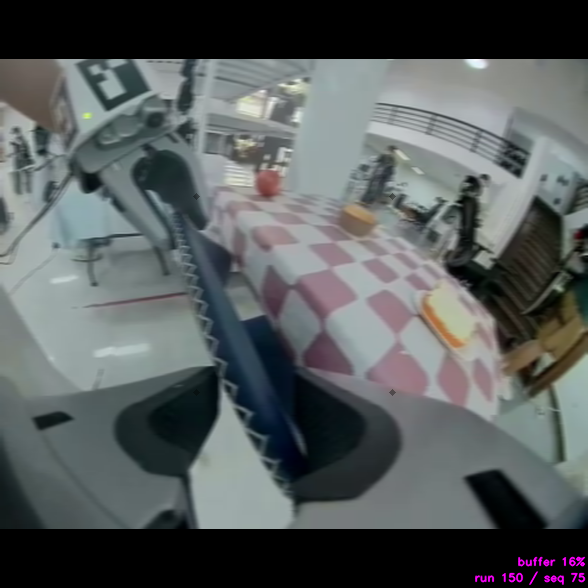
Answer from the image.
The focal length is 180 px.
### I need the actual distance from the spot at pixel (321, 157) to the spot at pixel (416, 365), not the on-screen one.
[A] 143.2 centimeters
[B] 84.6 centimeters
[B]

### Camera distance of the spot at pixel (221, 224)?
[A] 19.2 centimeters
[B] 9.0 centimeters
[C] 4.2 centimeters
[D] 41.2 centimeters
[D]

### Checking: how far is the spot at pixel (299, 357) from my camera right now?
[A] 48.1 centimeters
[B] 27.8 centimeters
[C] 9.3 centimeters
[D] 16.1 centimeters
[B]

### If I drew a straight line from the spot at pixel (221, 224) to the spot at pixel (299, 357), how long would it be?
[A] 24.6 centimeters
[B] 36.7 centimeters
[B]

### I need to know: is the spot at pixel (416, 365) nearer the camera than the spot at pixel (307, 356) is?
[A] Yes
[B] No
[A]

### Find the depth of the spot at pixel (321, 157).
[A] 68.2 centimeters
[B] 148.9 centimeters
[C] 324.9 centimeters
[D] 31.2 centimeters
[A]

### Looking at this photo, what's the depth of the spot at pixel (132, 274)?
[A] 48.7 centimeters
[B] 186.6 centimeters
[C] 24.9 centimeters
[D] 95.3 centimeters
[D]

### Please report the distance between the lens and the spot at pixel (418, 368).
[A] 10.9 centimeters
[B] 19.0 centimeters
[B]

